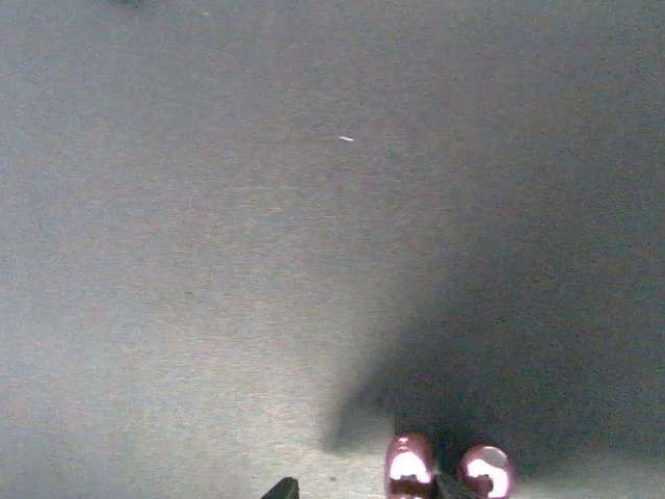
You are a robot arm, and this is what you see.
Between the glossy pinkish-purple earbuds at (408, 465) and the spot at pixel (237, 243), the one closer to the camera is the glossy pinkish-purple earbuds at (408, 465).
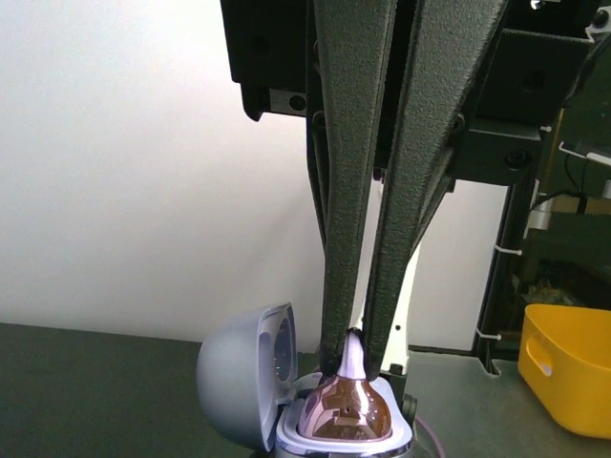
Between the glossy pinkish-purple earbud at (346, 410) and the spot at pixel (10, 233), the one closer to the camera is the glossy pinkish-purple earbud at (346, 410).
